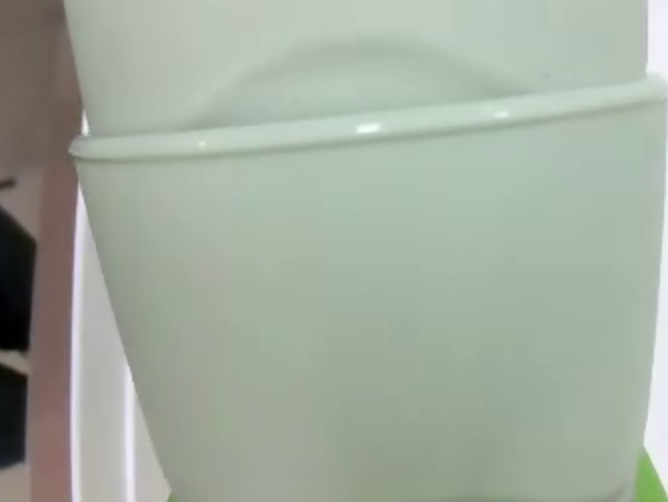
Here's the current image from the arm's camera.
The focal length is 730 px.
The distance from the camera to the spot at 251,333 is seven centimetres.
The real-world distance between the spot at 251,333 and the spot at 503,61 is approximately four centimetres.
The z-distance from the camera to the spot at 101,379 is forty-one centimetres.
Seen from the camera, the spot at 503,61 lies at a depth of six centimetres.
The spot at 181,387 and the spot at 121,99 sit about three centimetres from each other.
